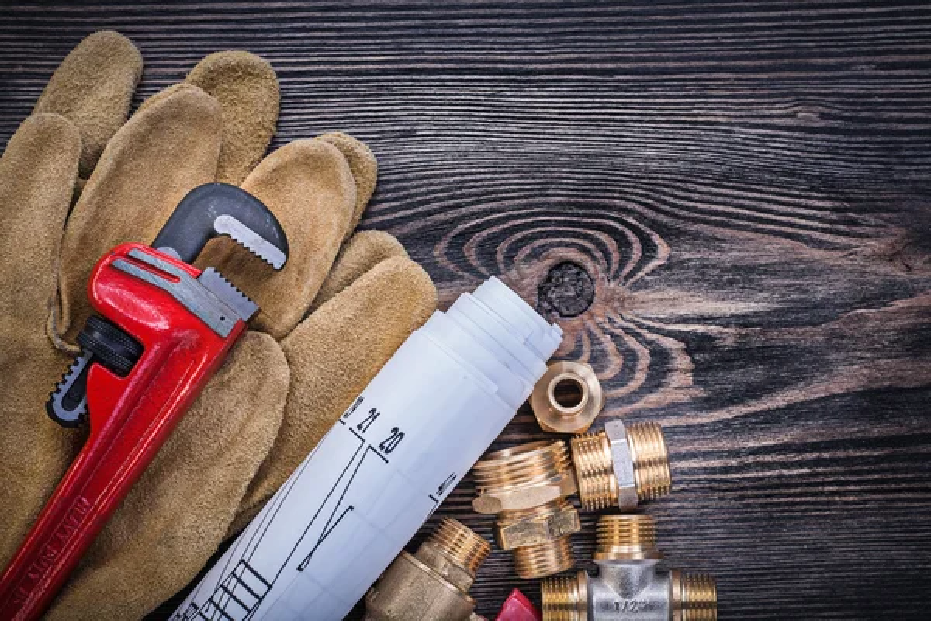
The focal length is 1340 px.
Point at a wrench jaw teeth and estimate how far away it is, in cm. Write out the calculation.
Location: (250, 241)
Edge pixels: (216, 219), (283, 263)
Size in pixels = √((283 − 216)² + (263 − 219)²) = 80 px
True size ≈ 2.6 cm
Depth = focal length × true size ÷ size in pixels = 1340 × 2.6 ÷ 80 = 43.5 cm
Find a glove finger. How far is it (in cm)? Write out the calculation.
Location: (339, 364)
Edge pixels: (230, 531), (410, 261)
Size in pixels = √((410 − 230)² + (531 − 261)²) = 324 px
True size ≈ 11.1 cm
Depth = focal length × true size ÷ size in pixels = 1340 × 11.1 ÷ 324 = 45.9 cm
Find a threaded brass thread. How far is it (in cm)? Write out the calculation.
Location: (522, 466)
Edge pixels: (475, 477), (568, 455)
Size in pixels = √((568 − 475)² + (477 − 455)²) = 96 px
True size ≈ 3.2 cm
Depth = focal length × true size ÷ size in pixels = 1340 × 3.2 ÷ 96 = 44.7 cm
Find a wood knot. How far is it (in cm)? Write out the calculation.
Location: (565, 291)
Edge pixels: (540, 311), (587, 274)
Size in pixels = √((587 − 540)² + (311 − 274)²) = 60 px
True size ≈ 2.1 cm
Depth = focal length × true size ÷ size in pixels = 1340 × 2.1 ÷ 60 = 46.9 cm
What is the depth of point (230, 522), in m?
0.453
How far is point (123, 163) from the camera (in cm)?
44.9
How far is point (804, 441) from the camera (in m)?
0.479
